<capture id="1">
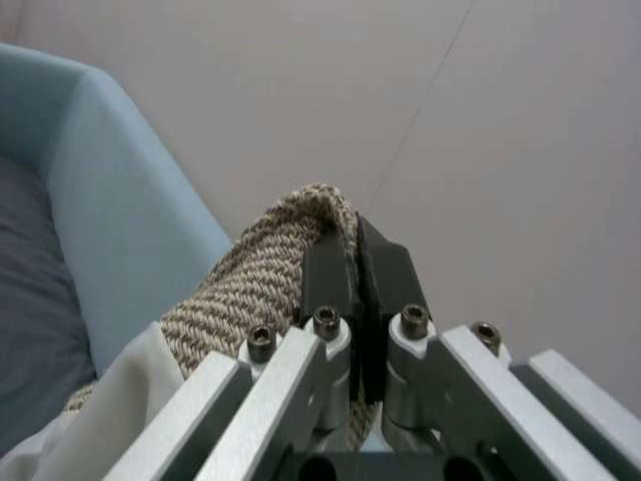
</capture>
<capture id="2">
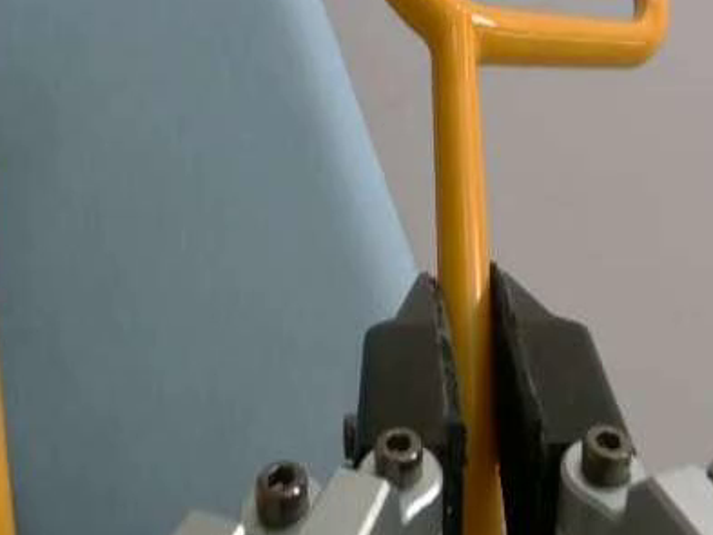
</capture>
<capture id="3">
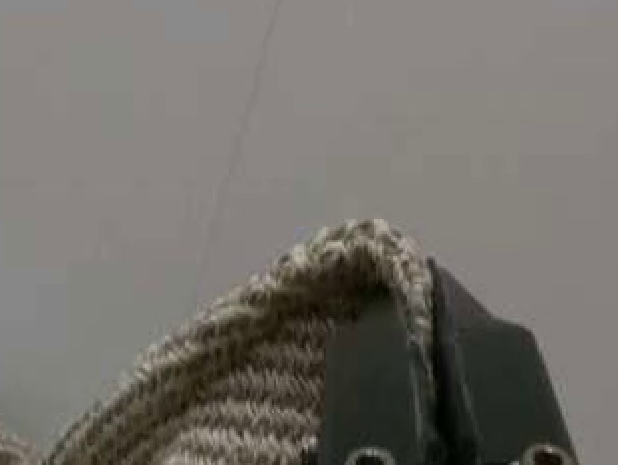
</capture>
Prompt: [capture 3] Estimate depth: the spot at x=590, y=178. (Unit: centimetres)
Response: about 51.9 cm

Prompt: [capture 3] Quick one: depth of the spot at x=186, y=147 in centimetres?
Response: about 66.7 cm

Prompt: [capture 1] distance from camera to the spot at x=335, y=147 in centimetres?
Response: about 71.7 cm

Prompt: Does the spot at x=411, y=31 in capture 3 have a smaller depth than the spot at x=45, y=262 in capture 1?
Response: yep

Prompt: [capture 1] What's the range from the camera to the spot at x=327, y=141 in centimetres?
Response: about 73.0 cm

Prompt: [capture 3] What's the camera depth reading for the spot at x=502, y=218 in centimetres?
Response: about 54.5 cm

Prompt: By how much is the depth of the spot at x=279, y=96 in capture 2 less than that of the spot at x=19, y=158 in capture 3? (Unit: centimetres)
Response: 18.8 cm

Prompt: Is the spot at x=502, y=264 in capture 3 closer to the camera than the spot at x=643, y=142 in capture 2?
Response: yep

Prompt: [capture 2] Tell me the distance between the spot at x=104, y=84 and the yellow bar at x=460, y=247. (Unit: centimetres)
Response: about 51.9 cm

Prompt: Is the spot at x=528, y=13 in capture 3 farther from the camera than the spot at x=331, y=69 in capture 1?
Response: nope

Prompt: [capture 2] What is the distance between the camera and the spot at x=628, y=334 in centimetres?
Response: about 61.3 cm

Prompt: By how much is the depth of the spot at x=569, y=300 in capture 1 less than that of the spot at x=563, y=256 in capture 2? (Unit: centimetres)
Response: 15.8 cm

